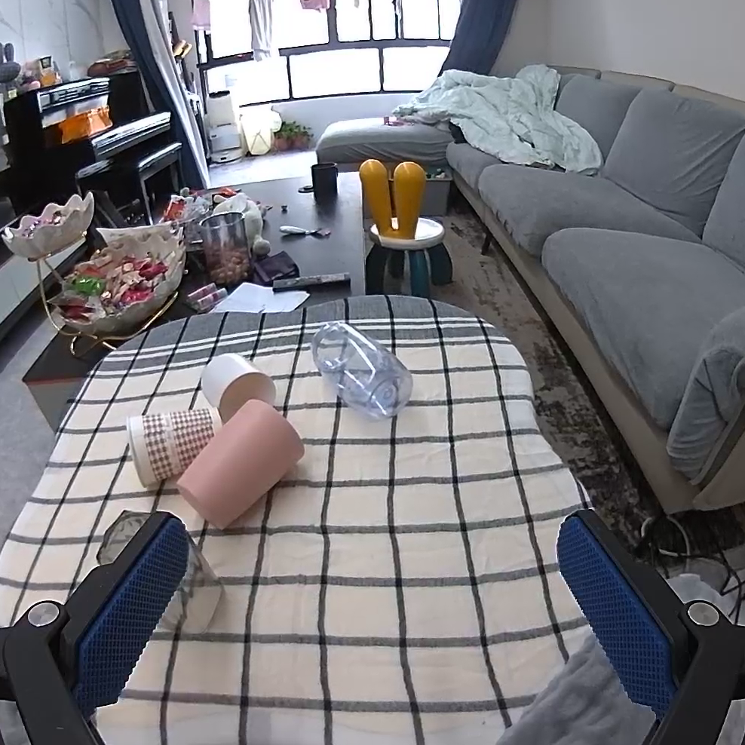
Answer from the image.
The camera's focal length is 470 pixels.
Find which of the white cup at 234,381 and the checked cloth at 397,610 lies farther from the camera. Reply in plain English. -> Comparing how far the white cup at 234,381 and the checked cloth at 397,610 are from the camera, the farther is the white cup.
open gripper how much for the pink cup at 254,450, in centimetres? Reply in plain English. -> The width of the pink cup at 254,450 is 6.5 centimetres.
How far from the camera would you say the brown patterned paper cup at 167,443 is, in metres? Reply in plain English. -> The distance between the lens and the brown patterned paper cup at 167,443 is 0.403 metres.
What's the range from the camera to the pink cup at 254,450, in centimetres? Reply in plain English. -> Looking through the camera, the pink cup at 254,450 is about 38.7 centimetres away.
